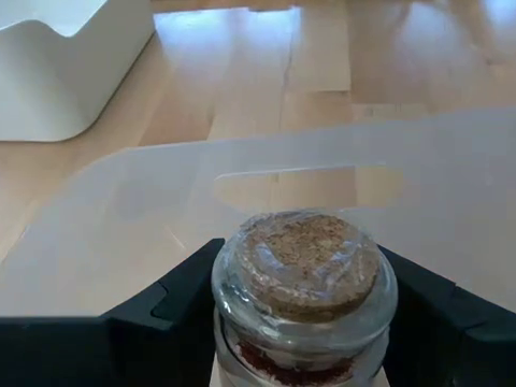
The real width of the cork at column 309, row 258 is roughly 2.9 centimeters.
The picture puts the tan-topped spice jar at column 304, row 281 at a depth of 7.0 centimeters.
